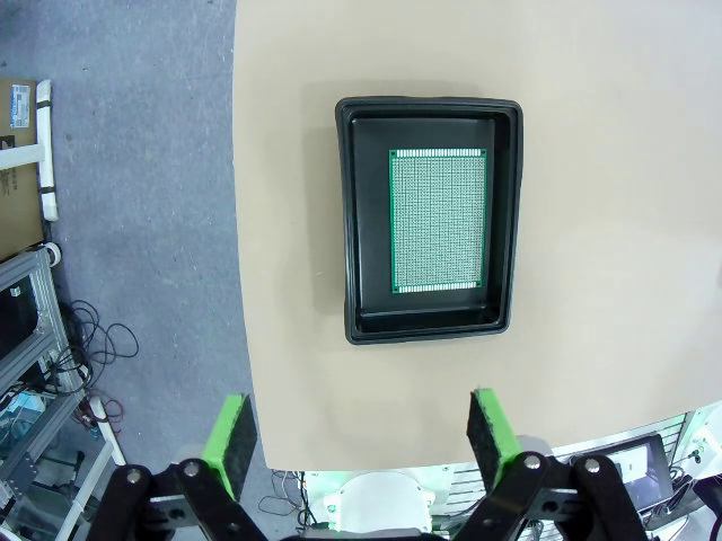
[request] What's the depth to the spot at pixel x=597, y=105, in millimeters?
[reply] around 297 mm
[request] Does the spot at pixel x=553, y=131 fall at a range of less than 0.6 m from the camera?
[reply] yes
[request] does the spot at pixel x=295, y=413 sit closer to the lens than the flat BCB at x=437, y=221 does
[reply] no
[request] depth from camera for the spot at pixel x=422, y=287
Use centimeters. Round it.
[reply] around 34 cm
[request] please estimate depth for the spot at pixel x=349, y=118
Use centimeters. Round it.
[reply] around 27 cm
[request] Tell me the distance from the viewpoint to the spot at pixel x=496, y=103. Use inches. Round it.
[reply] around 10 in
